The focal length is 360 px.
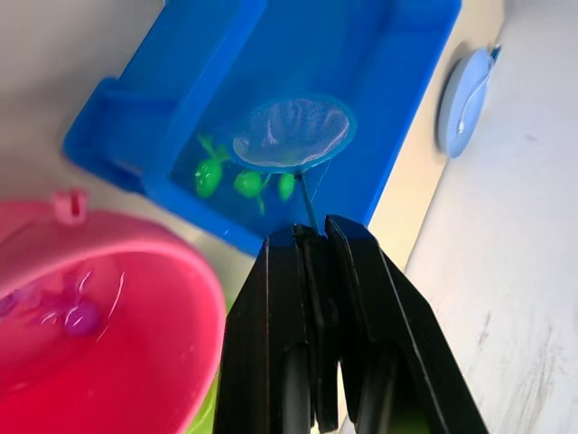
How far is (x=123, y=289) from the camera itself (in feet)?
0.60

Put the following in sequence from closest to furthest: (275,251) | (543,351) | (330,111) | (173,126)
(275,251) → (173,126) → (330,111) → (543,351)

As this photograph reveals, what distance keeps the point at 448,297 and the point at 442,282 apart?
0.090 ft

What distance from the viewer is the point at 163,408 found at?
148mm

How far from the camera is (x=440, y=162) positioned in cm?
62.5

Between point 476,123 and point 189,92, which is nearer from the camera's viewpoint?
point 189,92

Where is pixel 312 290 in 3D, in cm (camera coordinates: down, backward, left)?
(1.4, -6.7, -0.5)

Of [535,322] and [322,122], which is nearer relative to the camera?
[322,122]

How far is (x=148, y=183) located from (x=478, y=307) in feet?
1.97

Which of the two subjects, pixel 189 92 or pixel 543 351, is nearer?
pixel 189 92

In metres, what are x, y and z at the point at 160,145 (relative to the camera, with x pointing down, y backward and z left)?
(-0.025, -0.127, 0.046)

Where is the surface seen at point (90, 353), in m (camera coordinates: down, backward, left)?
(0.070, -0.177, 0.100)

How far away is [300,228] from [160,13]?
0.18m

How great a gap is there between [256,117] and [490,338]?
0.54 meters

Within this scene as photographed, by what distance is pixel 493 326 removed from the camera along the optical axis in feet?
1.82

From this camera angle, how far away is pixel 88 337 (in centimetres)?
18.1

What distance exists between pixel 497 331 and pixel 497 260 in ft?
0.37

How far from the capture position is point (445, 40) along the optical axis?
0.30 meters

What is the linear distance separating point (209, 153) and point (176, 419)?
0.449 ft

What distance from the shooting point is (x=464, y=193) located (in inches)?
25.05

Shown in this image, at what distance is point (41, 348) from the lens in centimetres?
17.0

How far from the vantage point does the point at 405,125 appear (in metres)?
0.28

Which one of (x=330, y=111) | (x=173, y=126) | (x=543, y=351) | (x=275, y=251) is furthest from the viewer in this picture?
(x=543, y=351)
